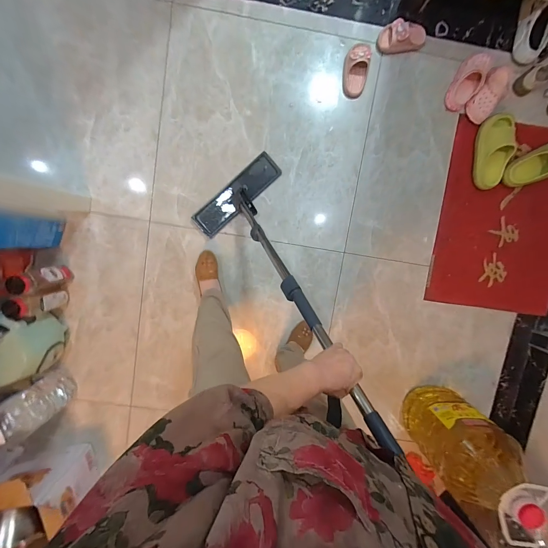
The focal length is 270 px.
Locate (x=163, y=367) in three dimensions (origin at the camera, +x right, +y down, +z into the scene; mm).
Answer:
(-464, 393, 1155)

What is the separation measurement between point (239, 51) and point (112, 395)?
143.3cm

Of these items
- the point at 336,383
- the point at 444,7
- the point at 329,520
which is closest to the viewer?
the point at 329,520

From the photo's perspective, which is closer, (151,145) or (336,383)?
(336,383)

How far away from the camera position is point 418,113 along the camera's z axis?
1028mm

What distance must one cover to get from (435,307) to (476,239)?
1.076 ft

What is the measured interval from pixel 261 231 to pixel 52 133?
0.876 m

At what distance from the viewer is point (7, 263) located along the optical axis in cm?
93.5

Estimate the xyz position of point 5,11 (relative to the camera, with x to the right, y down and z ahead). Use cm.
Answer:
(-89.5, -87.6, 91.4)

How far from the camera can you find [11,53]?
94.1 centimetres

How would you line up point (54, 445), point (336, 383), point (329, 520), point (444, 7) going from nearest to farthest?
point (329, 520), point (336, 383), point (444, 7), point (54, 445)

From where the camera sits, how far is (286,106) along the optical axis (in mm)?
1026

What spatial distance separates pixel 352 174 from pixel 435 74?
458mm

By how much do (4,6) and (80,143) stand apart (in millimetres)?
452

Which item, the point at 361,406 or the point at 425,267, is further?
the point at 425,267

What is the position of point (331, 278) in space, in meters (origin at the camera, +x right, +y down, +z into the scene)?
(0.240, 0.018, 1.137)

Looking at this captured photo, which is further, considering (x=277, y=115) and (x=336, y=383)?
(x=277, y=115)

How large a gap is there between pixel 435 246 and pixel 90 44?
1.489 meters

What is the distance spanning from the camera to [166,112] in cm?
102.1

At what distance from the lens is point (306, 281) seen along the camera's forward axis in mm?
1104

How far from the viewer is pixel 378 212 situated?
1.104 m

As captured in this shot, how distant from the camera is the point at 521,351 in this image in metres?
1.180

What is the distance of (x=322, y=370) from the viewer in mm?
484
